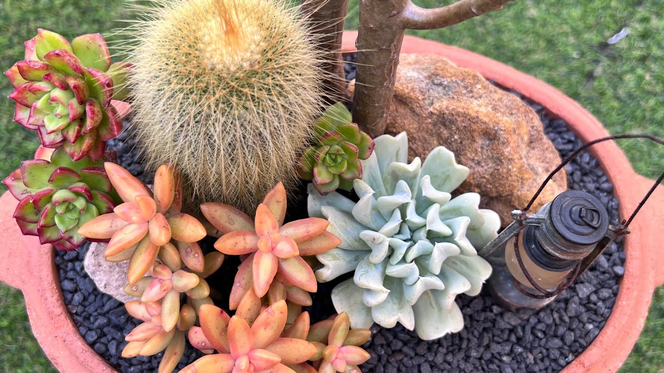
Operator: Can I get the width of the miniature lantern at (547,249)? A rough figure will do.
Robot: 47 mm or so.
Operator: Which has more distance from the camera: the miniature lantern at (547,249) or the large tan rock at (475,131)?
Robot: The large tan rock is the farther one.
